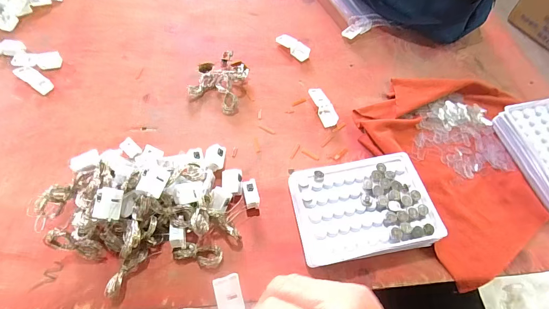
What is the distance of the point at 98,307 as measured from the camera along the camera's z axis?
27.8 cm

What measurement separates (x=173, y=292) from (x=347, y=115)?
0.28 m

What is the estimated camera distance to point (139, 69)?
0.43m

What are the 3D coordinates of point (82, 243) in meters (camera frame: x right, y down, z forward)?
(-0.175, 0.081, 0.287)

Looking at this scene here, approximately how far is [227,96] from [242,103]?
21 millimetres

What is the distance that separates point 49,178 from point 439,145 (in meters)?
0.45

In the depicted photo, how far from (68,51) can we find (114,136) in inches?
7.06

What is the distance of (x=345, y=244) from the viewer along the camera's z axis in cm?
29.1

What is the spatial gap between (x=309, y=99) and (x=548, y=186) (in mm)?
282

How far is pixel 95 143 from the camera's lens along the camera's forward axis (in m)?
0.37

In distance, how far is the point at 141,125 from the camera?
384mm

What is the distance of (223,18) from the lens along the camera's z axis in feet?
1.67

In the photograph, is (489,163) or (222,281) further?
(489,163)

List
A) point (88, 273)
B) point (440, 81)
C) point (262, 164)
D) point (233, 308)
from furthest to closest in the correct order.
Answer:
point (440, 81) > point (262, 164) > point (88, 273) > point (233, 308)

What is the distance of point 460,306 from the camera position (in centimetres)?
35.7

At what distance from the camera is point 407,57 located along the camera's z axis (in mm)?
472

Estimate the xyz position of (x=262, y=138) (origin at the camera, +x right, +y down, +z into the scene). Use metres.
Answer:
(-0.015, -0.019, 0.378)

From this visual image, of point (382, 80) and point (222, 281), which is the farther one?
point (382, 80)

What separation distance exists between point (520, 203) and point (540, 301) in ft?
1.41

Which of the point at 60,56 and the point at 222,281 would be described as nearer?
the point at 222,281

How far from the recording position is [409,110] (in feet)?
1.32

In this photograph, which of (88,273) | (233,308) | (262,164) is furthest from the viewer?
(262,164)

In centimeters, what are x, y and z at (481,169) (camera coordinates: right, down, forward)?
(24.3, 1.7, 37.0)
